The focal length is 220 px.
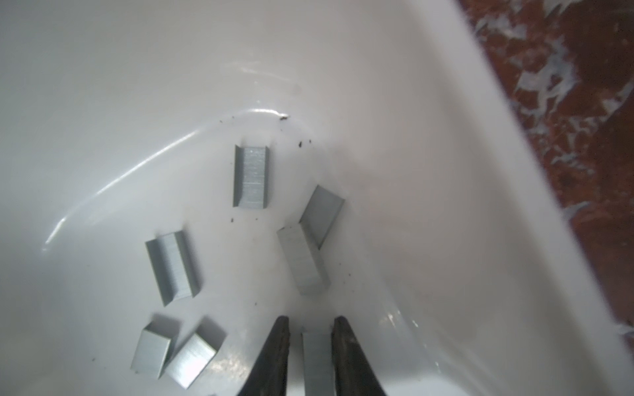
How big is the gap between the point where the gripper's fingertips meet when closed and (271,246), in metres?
0.035

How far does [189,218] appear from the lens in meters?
0.095

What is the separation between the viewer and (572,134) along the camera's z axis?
98mm

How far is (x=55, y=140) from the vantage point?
0.091 m

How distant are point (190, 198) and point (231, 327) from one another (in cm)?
5.5

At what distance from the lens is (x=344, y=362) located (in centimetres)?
6.8

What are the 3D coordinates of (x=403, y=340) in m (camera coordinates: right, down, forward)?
(0.041, 0.056, 0.095)

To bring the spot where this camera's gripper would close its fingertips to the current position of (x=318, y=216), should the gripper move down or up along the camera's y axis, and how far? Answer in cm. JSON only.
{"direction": "up", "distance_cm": 4.4}

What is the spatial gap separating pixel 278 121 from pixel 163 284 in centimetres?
8.0

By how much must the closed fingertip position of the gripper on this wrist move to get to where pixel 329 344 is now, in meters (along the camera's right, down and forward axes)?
(0.010, 0.006, -0.001)

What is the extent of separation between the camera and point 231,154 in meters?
0.094

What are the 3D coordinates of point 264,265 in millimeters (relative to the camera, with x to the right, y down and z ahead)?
(-19, 26, 95)

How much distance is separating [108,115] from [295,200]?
8.3 centimetres

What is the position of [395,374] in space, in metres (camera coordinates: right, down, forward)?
(0.038, 0.071, 0.096)

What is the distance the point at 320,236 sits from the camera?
91 millimetres

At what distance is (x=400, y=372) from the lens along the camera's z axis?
9.6cm

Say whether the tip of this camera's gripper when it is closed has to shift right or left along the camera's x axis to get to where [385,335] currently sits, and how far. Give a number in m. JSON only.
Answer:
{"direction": "right", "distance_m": 0.034}

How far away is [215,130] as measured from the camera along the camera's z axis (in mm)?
94

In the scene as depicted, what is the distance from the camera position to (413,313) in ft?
0.311

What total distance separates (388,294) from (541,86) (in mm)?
108

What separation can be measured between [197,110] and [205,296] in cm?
7.4

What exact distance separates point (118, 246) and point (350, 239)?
9.9 cm
